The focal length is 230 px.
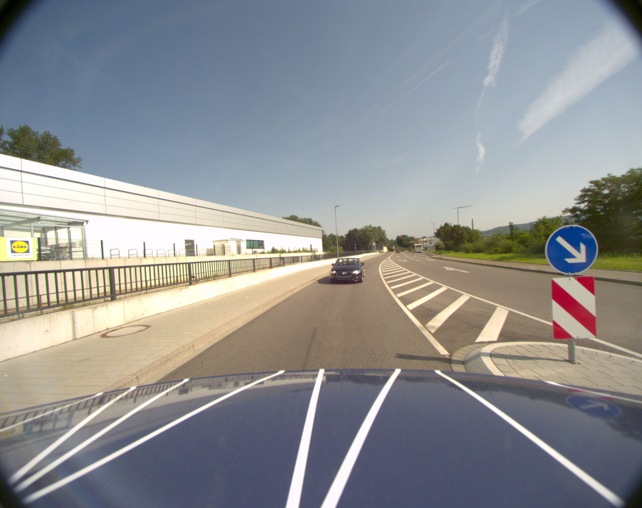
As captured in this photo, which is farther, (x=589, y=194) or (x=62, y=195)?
(x=589, y=194)

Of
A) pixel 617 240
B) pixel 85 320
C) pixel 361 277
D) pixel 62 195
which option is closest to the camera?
pixel 85 320

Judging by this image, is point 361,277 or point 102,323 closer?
point 102,323

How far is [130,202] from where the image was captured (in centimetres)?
2004

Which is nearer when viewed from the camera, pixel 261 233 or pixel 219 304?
pixel 219 304

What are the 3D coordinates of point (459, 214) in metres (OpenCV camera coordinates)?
(31.53, -9.72, 51.93)

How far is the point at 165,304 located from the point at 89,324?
182 cm

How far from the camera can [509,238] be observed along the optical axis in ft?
110

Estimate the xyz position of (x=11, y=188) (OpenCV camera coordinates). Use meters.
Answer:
(-19.43, -4.22, 14.10)

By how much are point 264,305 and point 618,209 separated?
27.5 meters

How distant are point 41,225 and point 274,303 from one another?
17.6m

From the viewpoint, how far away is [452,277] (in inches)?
518

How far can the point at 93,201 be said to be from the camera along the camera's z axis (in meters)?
17.7

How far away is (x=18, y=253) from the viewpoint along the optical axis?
31.8 feet

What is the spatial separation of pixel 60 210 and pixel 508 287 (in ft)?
91.0

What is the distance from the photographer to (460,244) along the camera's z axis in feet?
150

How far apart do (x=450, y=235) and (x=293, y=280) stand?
42.3 meters

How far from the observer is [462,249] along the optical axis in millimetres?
43484

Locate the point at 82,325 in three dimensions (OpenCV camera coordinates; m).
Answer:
(-4.72, 1.36, 4.44)

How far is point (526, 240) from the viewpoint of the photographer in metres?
30.8

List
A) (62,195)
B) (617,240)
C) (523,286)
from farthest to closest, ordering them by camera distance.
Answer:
(617,240), (62,195), (523,286)

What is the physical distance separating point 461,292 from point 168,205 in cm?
2651

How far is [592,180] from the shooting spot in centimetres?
1912
